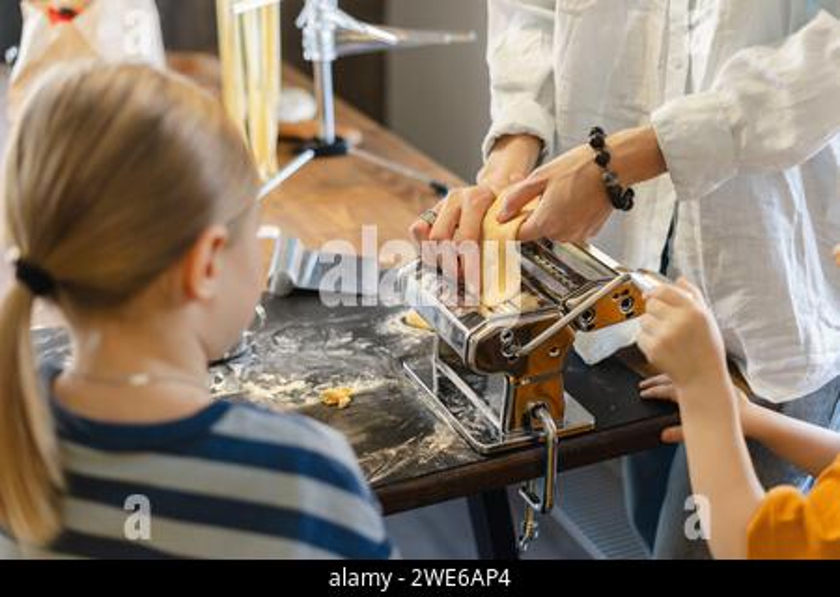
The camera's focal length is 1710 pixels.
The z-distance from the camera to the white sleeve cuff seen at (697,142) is 5 feet.
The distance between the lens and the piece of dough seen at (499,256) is 5 feet.
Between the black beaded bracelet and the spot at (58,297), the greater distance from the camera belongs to the black beaded bracelet.
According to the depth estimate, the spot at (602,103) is 6 feet from the camera.
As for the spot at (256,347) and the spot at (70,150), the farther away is the spot at (256,347).
